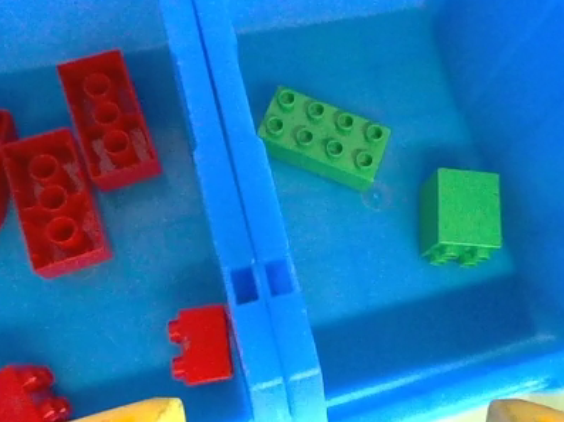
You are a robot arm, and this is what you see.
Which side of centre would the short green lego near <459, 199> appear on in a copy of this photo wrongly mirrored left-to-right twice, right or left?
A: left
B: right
B
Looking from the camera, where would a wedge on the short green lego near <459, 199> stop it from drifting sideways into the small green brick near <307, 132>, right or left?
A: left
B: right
A
